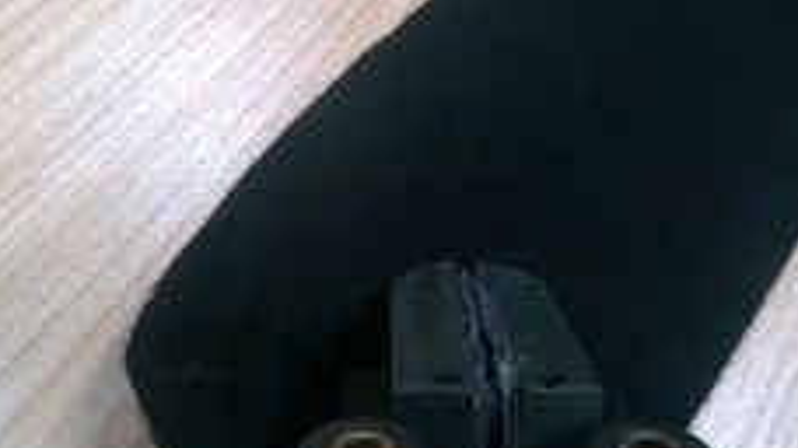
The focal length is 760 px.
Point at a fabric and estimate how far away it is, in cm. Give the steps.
Location: (596, 131)
Edges: (389, 35), (715, 372)
Size in the image = sqrt((715 - 389)^2 + (372 - 35)^2) = 469 px
Real size ≈ 8.0 cm
Distance = focal length * real size / size in the image = 760 * 8.0 / 469 = 13.0 cm
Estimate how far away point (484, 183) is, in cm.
12.0
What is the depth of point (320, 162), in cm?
12.2
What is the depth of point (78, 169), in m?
0.11
